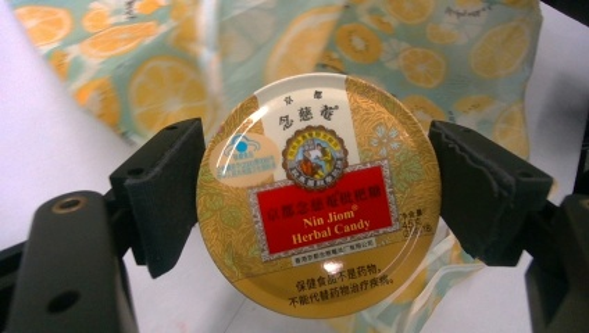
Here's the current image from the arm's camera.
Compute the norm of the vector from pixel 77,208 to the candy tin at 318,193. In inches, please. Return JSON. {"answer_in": 2.2}
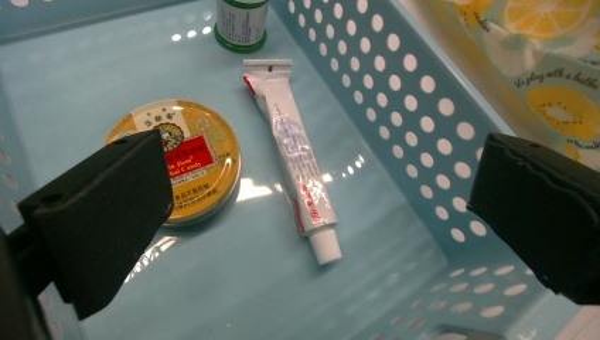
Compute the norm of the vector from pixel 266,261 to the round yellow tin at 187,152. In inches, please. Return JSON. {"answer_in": 2.9}
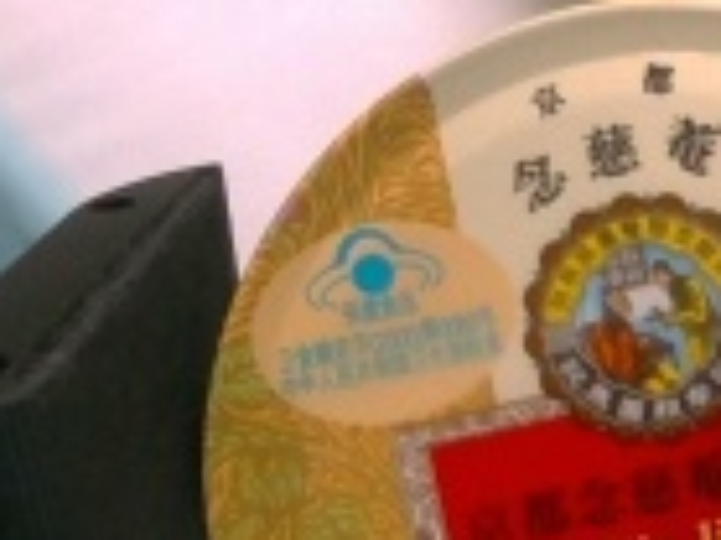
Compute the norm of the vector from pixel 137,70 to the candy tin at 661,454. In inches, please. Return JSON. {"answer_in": 8.7}
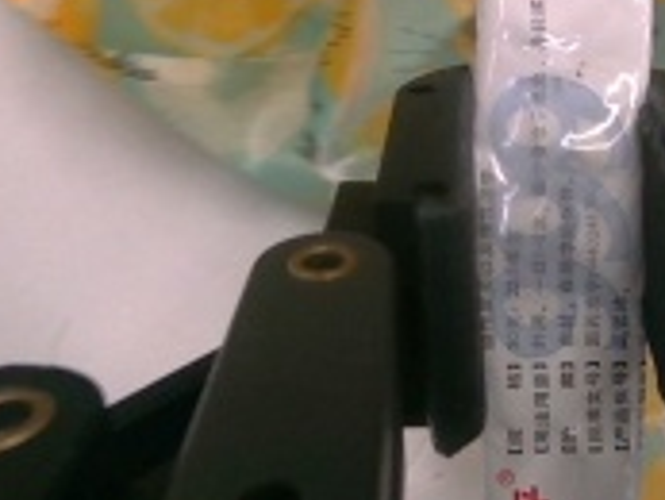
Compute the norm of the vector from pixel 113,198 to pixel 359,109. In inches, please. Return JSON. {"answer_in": 3.0}
